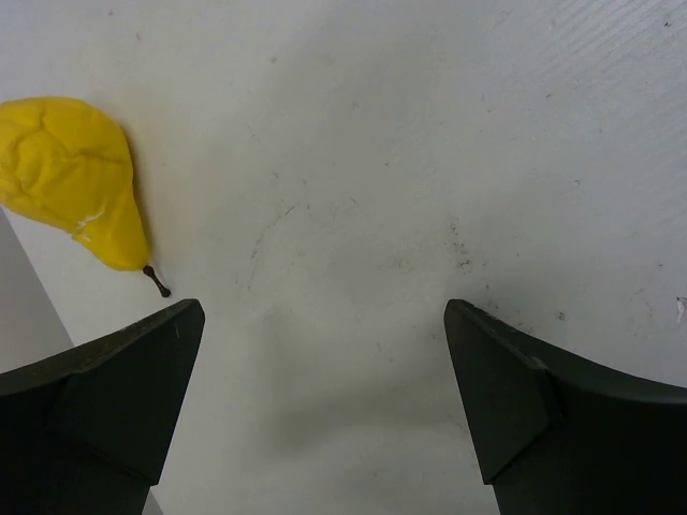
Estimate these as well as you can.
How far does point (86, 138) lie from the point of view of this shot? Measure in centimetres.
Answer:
around 19.1cm
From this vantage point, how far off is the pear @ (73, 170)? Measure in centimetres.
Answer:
around 18.9cm
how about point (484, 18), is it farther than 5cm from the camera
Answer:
yes
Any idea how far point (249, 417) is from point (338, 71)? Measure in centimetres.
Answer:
around 17.4cm
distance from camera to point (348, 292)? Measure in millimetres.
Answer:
around 172mm
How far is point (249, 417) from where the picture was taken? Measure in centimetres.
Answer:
around 22.2cm
